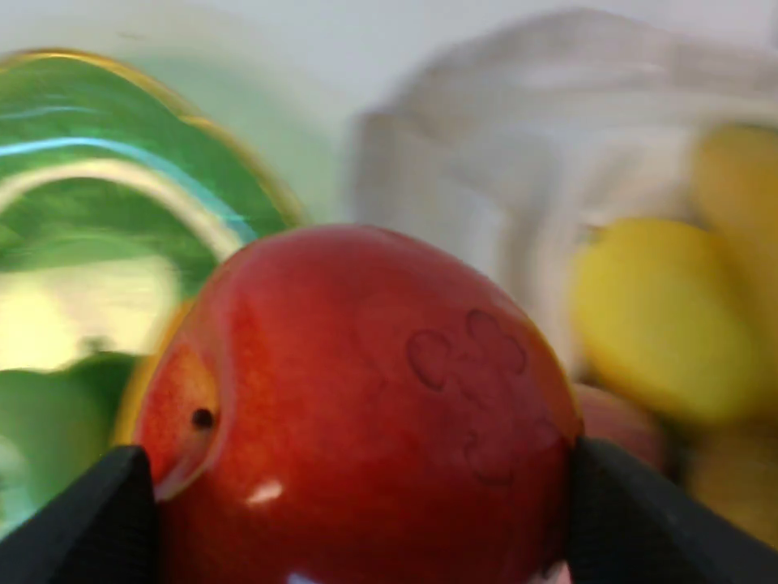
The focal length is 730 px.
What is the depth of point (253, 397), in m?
0.103
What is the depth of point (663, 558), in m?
0.087
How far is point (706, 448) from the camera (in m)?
0.239
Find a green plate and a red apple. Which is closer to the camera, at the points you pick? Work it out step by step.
Green plate: at (48, 203), depth ≈ 31.6 cm
Red apple: at (357, 424), depth ≈ 10.0 cm
Depths: 10.0 < 31.6
Closer: red apple
